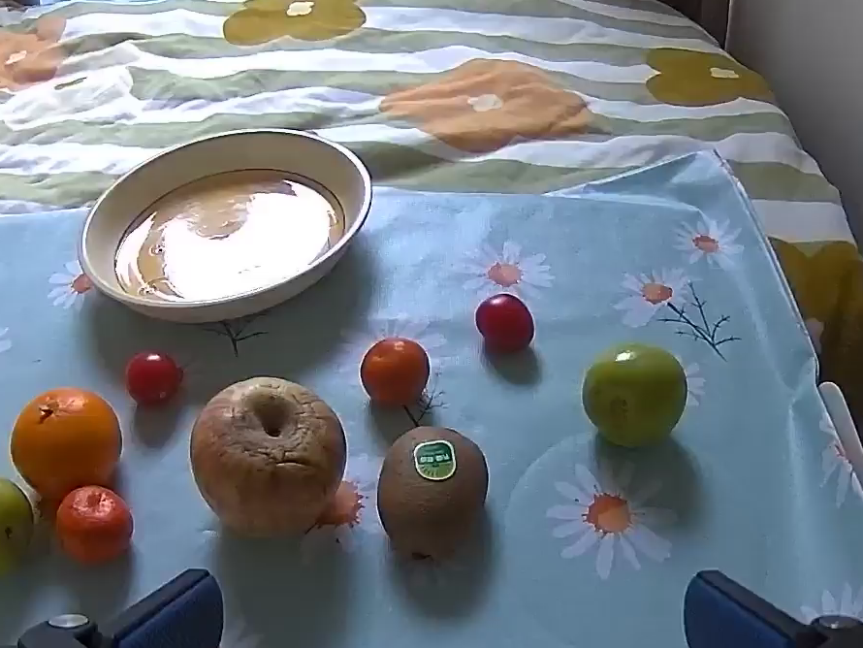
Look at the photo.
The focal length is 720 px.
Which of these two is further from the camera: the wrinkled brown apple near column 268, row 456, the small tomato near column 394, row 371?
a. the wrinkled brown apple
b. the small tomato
b.
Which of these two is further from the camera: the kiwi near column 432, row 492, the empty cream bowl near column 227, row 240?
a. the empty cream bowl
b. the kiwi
a.
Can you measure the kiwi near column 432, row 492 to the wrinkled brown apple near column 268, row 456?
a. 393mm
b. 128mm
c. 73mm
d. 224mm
c.
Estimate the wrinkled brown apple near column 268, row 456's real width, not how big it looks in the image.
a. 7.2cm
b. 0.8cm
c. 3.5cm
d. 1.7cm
a.
